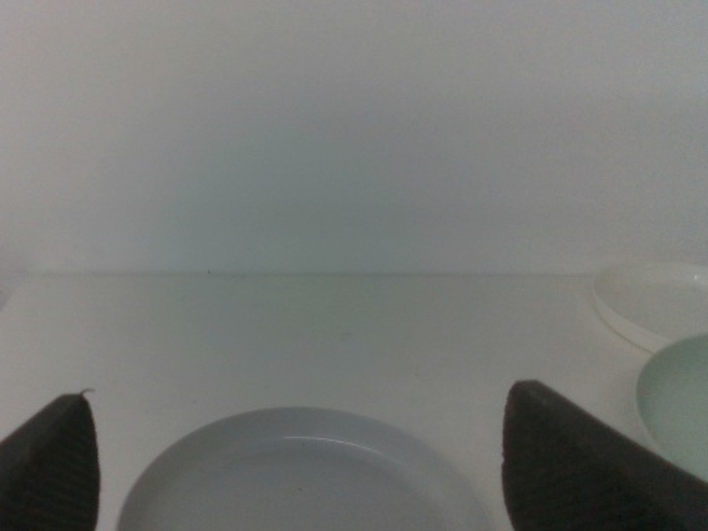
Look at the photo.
To line the gripper up with the grey bowl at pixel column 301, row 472 in its own frame, it must move 7.2 inches down.
The fingertips would draw level with the grey bowl after a forward move of 8.4 inches.
